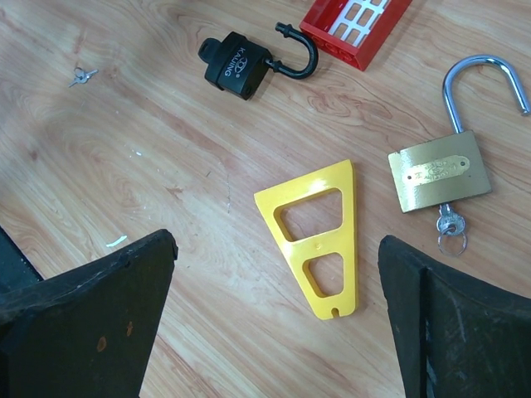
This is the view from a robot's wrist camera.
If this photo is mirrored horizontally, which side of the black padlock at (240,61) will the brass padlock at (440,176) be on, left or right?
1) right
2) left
2

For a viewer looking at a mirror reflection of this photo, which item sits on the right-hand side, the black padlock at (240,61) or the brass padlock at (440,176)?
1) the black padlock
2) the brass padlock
1

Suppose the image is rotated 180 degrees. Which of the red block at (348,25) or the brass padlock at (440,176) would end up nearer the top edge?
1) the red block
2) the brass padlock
2

